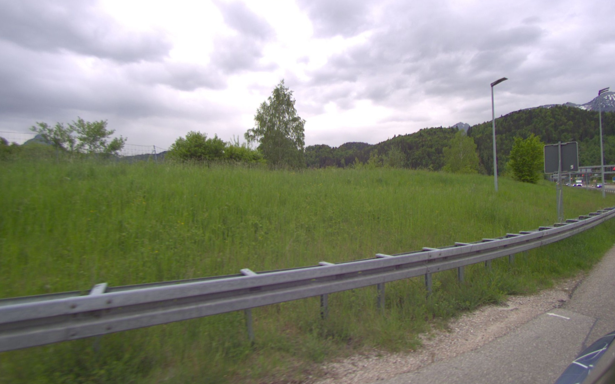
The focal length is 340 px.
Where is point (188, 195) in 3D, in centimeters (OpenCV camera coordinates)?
(-253, 7, 734)

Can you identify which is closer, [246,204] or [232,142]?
[246,204]

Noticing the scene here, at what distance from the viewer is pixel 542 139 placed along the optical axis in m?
41.7

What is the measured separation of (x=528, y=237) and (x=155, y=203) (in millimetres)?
7049

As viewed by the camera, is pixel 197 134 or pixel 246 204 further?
pixel 197 134

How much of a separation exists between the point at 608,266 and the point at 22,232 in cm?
1033

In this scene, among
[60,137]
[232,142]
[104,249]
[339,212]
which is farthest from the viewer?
[232,142]

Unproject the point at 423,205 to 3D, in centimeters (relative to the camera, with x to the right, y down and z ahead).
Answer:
(344, 39, 1022)

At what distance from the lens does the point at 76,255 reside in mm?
4791

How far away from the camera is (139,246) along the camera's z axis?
513cm

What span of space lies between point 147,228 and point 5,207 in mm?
2058

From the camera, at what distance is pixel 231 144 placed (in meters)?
20.0

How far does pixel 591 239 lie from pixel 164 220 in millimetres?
10088

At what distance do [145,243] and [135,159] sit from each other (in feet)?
20.4

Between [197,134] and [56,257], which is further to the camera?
[197,134]

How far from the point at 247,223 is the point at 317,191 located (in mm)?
3568

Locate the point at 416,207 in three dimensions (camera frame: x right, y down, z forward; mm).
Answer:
(3279, 461, 10370)

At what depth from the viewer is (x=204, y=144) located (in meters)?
17.9

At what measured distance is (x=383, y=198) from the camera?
10898 mm

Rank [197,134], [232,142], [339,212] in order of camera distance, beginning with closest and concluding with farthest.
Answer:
[339,212] < [197,134] < [232,142]

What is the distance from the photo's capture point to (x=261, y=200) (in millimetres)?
7935

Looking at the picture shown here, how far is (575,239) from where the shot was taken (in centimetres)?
850

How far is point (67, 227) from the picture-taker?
5.08m
